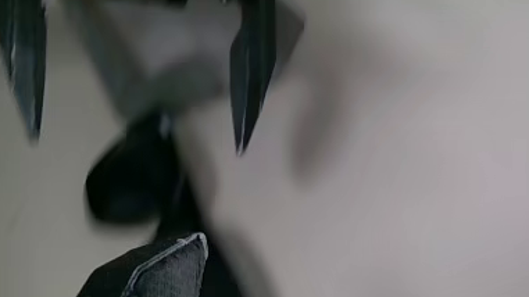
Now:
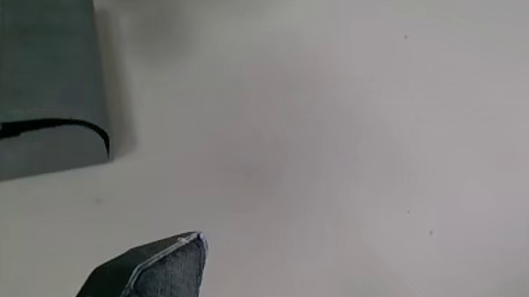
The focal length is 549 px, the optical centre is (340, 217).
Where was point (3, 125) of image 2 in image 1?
moved
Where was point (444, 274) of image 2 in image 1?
[476, 228]
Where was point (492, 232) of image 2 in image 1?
[522, 185]
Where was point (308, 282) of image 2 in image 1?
[340, 241]
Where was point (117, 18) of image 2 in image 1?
out of view
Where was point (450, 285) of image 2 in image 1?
[482, 238]
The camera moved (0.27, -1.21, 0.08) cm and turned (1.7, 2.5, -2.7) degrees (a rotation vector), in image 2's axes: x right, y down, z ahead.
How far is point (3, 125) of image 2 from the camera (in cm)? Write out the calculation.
In image 1: it moved, so can't triangulate
Estimated depth ≈ 26.2 cm
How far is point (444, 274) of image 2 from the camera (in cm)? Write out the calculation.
In image 1: (476, 228)
Lens distortion: small
With the camera's turn undone = (476, 228) rotated by (-1.7, -2.5, 2.7) degrees = (450, 250)
Shift in y = 250 - 274 = -24 px
Pixels from centre = 250 - 217 = 33 px
Depth = (focal length · move down - pixels from centre · move ahead) / shift = (549 · (-1.21) - 33 · 0.08) / (-24) = (-664.29 - 2.64) / (-24) = -666.93 / (-24) = 27.8 cm
